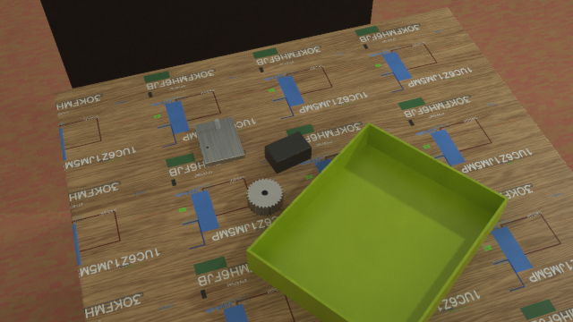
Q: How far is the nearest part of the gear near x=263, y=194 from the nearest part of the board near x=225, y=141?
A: Around 2.4 inches.
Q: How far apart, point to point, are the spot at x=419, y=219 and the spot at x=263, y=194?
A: Around 8.6 inches.
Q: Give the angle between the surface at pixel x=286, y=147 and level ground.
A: Around 0°.
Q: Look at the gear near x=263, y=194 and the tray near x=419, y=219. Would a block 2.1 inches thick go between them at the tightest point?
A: No.
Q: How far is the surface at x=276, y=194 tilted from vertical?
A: Around 88°.
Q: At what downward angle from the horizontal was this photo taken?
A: Around 51°.
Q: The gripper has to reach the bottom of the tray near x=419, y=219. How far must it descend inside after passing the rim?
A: Around 1.7 inches.
